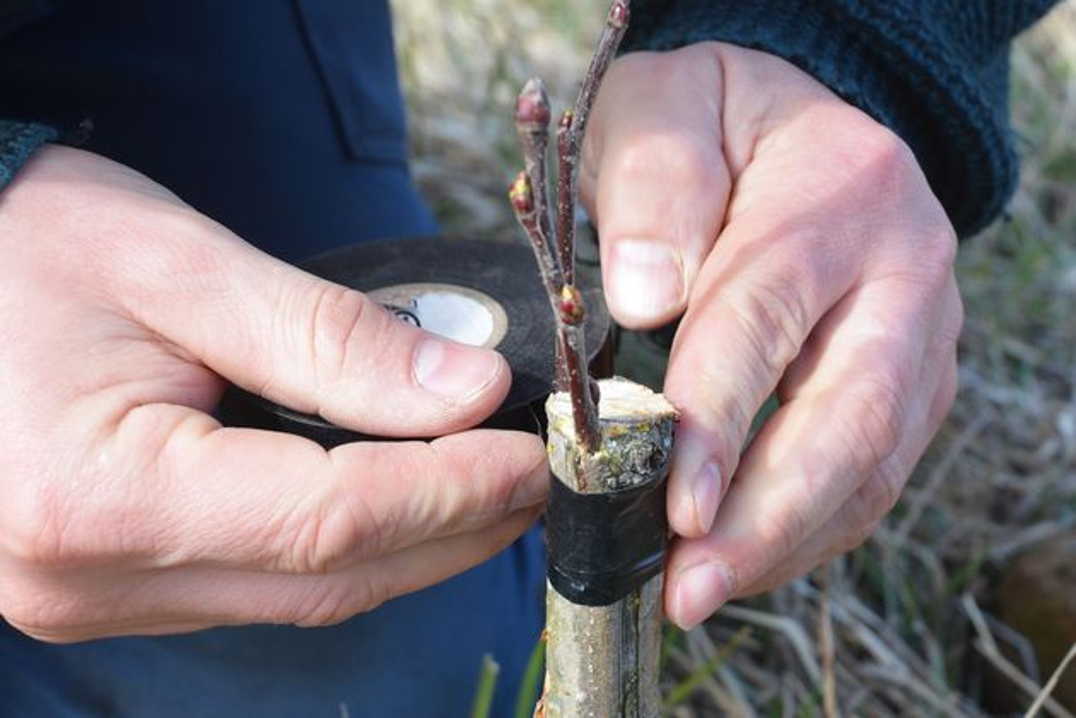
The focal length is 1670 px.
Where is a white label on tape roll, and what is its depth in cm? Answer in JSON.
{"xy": [446, 311], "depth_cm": 32.1}
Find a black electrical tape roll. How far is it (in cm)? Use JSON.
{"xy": [470, 279], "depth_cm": 33.1}
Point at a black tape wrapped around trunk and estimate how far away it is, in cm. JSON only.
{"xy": [605, 541], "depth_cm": 25.9}
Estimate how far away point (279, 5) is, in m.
0.424
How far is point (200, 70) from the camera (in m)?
0.406
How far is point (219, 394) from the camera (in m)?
0.292
